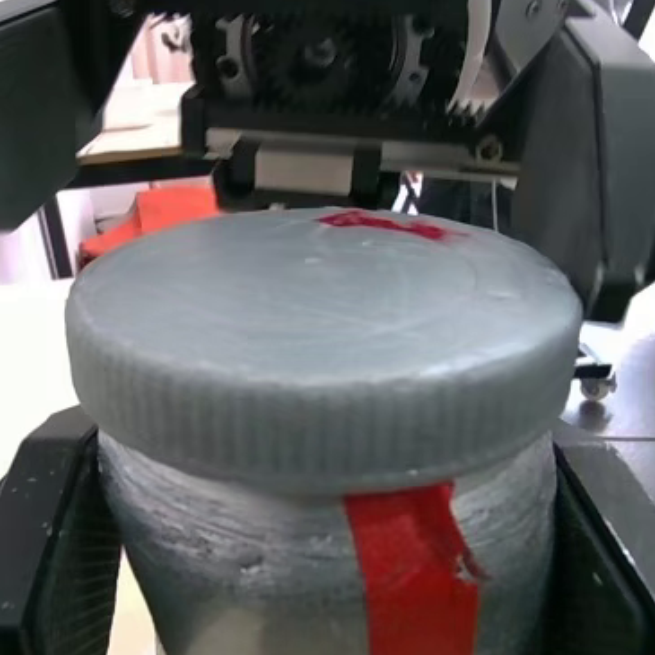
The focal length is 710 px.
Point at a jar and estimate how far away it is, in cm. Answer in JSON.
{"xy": [322, 390], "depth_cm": 5.4}
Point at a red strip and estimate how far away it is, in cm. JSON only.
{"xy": [417, 564], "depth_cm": 6.1}
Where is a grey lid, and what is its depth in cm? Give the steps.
Pixel: (273, 349)
Edges: (70, 350), (575, 350)
Apparent size = 575 - 70 = 505 px
Real size ≈ 4.5 cm
Depth = focal length × real size / apparent size = 710 × 4.5 / 505 = 6.3 cm
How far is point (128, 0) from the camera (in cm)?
11.9
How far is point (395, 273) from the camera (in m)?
0.07
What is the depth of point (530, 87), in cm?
10.6
